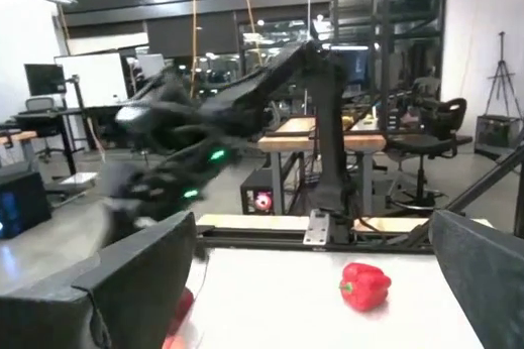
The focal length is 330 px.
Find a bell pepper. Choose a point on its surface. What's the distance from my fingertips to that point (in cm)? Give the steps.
Where the fingertips would meet: at (313, 227), depth ≈ 11.0 cm
Bell pepper: at (364, 286), depth ≈ 51.1 cm
Forward = object depth − fingertip depth = 51.1 − 11.0 = 40.1 cm
Right of the fingertips ≈ 11.8 cm
Down from the fingertips ≈ 16.4 cm
Straight-line distance = √(forward² + right² + down²) = √(40.1² + 11.8² + 16.4²) = 44.9 cm
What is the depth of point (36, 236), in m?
2.687
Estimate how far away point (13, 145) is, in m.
2.989
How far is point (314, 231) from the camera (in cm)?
77.5
